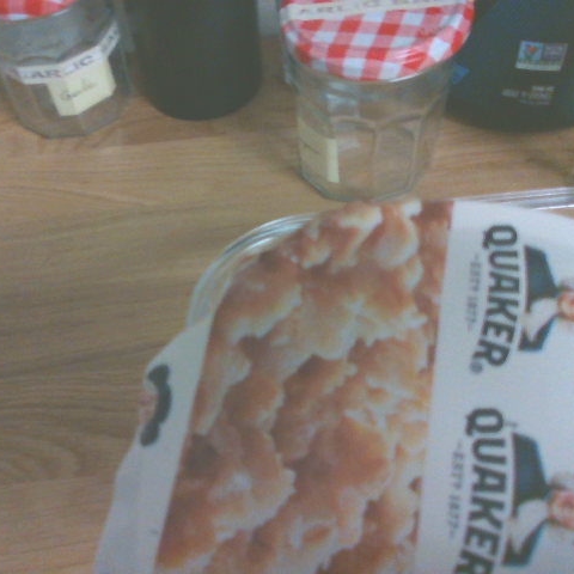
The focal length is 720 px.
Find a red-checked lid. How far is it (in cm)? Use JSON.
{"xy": [350, 38], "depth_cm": 32.3}
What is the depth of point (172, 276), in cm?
36.1
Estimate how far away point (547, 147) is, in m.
0.39
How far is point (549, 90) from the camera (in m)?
0.37
